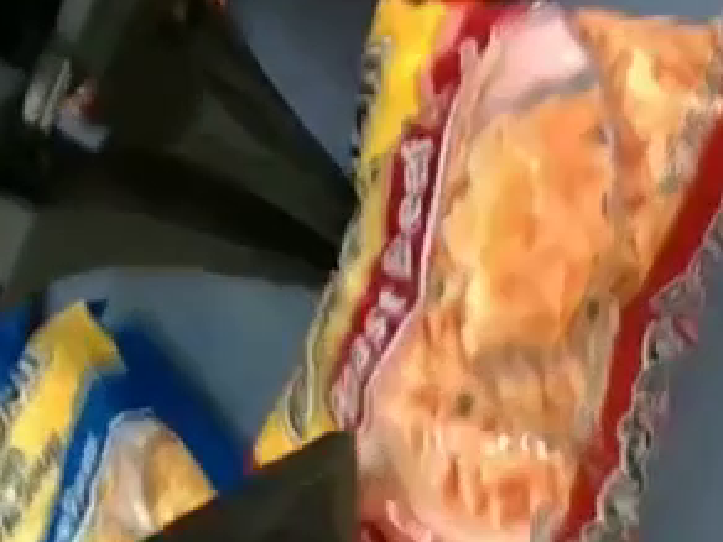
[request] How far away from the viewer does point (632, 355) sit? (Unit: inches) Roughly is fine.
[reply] 5
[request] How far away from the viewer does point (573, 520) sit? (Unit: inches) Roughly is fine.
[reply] 5
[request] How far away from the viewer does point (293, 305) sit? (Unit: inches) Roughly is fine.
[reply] 9
